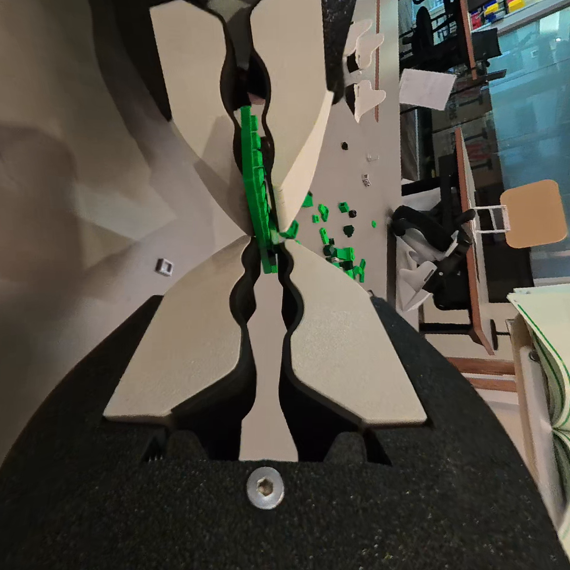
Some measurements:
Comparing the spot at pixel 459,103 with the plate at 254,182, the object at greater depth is the spot at pixel 459,103.
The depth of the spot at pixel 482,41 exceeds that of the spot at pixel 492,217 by 1164 millimetres.
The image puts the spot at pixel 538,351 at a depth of 392 millimetres.
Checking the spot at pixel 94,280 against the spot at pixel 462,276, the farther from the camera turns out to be the spot at pixel 462,276.
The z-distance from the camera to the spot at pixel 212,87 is 117 millimetres.
